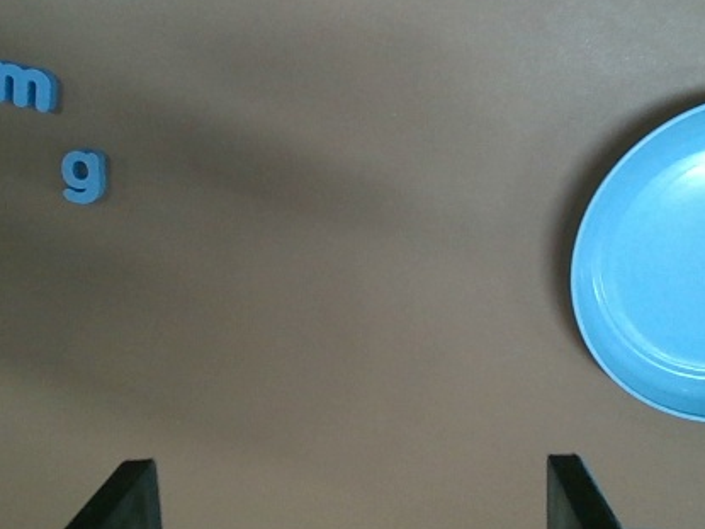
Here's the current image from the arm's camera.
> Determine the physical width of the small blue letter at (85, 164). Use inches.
Probably around 1.0 in.
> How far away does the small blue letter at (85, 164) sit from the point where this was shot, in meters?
About 0.394 m from the camera.
